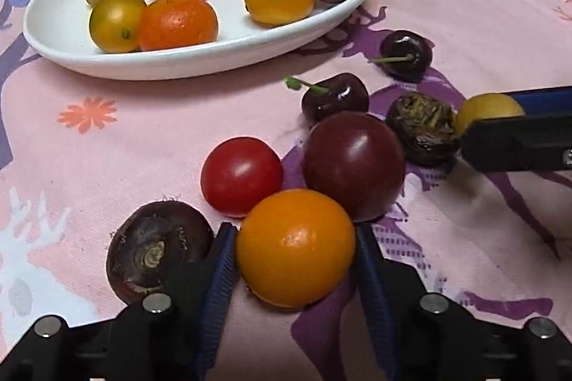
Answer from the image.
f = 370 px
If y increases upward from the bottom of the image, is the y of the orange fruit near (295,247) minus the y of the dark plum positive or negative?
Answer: negative
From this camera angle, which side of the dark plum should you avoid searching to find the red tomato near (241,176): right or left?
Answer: right
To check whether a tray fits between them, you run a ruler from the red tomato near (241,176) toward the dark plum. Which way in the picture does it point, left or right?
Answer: right
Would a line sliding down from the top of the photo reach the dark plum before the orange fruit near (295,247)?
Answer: yes
